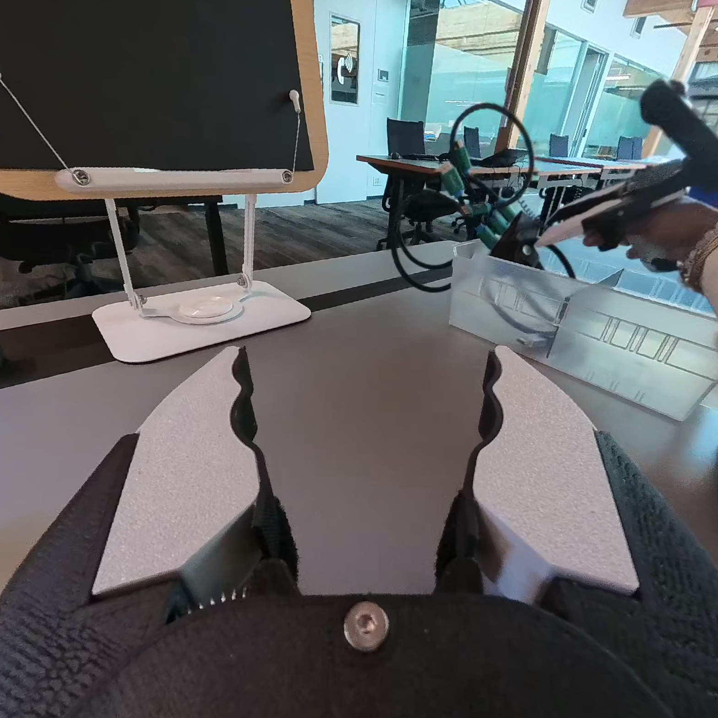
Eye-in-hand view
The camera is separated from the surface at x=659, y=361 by 327 mm.
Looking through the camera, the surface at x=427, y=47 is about 4824 mm away.
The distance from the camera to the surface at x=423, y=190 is 3136 mm.
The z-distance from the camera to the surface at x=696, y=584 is 55 mm.
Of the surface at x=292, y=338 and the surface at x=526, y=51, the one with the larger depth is the surface at x=526, y=51.
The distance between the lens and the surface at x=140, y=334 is 414 mm.
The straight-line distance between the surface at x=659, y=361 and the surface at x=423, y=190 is 3153 mm.
